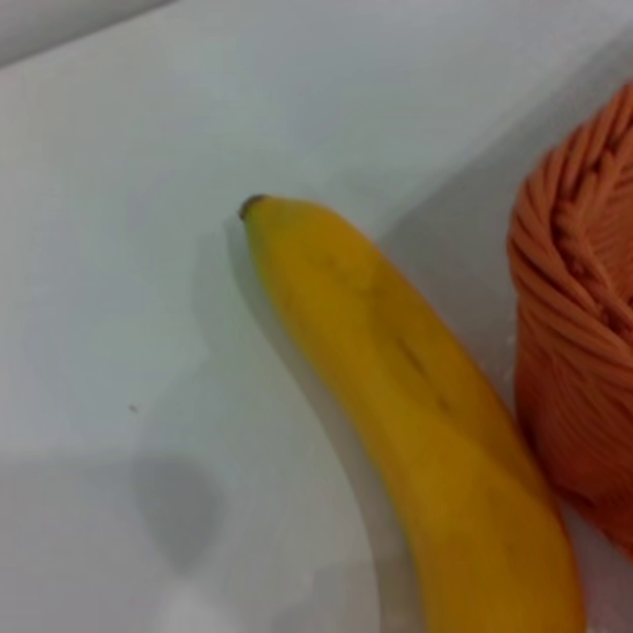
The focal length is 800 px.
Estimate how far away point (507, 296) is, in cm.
27.4
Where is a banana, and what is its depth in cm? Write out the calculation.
Location: (429, 422)
Edges: (362, 442), (486, 381)
Size in pixels = sqrt((486 - 362)^2 + (442 - 381)^2) = 138 px
Real size: about 3.7 cm
Distance = focal length * real size / size in pixels = 800 * 3.7 / 138 = 21.4 cm
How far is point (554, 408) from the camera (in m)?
0.192
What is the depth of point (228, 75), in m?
0.308
